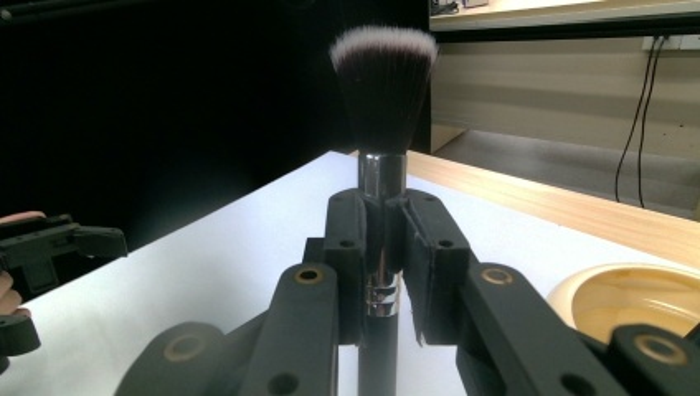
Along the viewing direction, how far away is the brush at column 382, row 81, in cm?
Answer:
~7.7 cm
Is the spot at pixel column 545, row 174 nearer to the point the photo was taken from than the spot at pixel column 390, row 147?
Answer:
no
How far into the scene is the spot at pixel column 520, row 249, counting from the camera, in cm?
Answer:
~35.0 cm
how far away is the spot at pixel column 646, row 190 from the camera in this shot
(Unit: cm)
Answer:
~134.0 cm
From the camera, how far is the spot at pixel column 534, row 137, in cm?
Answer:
~145.7 cm
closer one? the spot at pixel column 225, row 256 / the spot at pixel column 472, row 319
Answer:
the spot at pixel column 472, row 319
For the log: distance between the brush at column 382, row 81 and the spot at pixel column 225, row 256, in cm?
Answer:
~40.1 cm
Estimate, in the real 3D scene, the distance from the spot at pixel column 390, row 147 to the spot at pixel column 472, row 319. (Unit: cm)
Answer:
~4.0 cm
